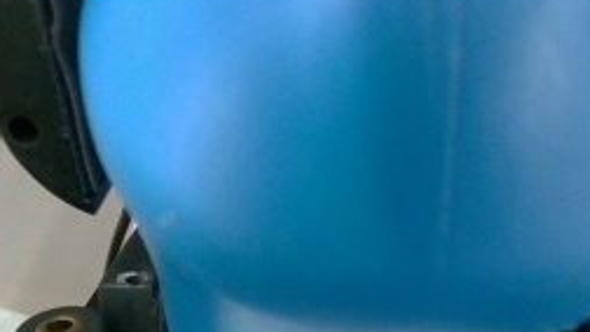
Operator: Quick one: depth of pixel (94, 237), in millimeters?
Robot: around 1170 mm
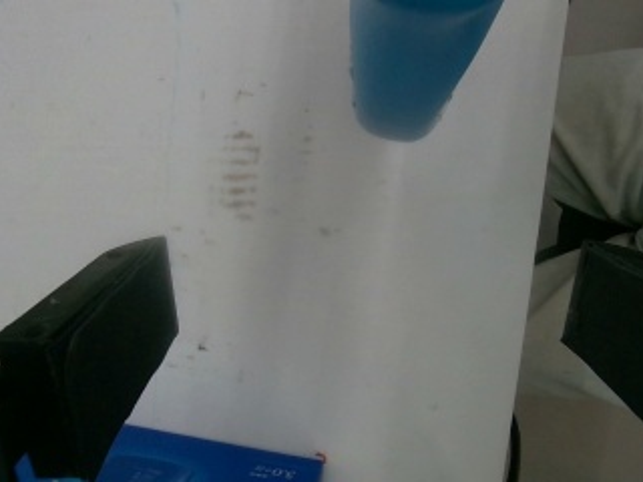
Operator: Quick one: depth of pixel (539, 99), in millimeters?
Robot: around 324 mm
